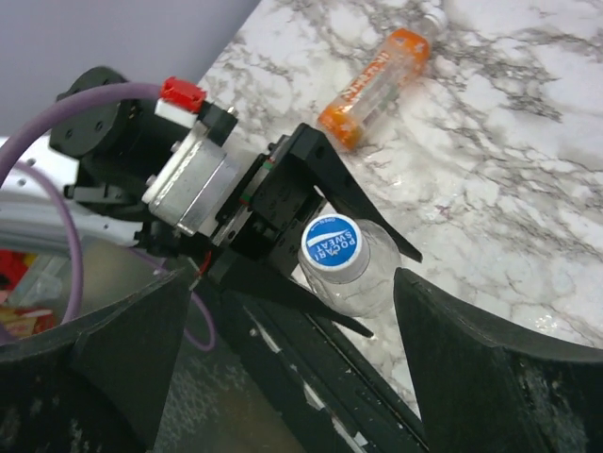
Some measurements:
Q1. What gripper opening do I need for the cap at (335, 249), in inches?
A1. 1.4 inches.

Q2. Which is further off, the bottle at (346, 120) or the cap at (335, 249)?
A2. The bottle.

